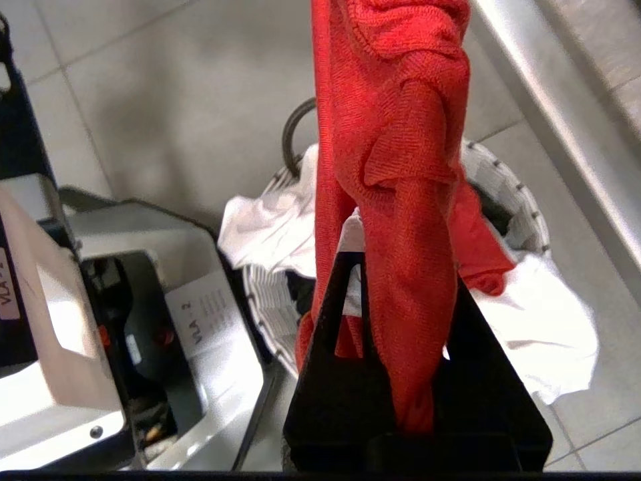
Between the point at (282, 190) and the point at (173, 258), how much farther out is the latter? In inches, please.
Answer:
3.6
Depth estimate for the point at (125, 169), please. In inches, please.
Answer:
36.8
If I'm looking through this camera, how far away is the point at (205, 200)? In inches, please.
Answer:
35.3
Using depth, how far is the point at (613, 72) from the point at (205, 200)? In inches, please.
Answer:
28.6
Does the point at (141, 32) or the point at (613, 72) sit farther from the camera?
Answer:
point at (141, 32)
I want to know how far the point at (302, 213) is from the camera. In inches, please.
Answer:
20.7
